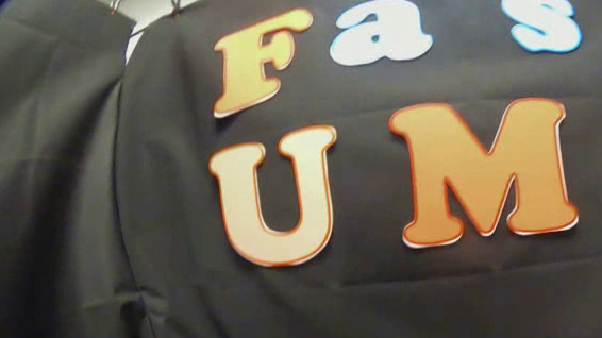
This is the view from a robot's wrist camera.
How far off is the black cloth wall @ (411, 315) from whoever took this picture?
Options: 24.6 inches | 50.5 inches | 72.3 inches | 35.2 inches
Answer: 24.6 inches
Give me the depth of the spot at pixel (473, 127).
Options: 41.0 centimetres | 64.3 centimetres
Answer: 64.3 centimetres
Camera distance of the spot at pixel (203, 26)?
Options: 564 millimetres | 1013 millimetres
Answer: 1013 millimetres
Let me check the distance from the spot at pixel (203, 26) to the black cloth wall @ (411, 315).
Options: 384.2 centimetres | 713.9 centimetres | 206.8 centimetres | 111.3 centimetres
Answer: 111.3 centimetres
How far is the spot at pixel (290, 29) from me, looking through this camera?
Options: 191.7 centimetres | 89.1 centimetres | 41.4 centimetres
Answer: 89.1 centimetres
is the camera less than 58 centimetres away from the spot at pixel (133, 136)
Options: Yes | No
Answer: No
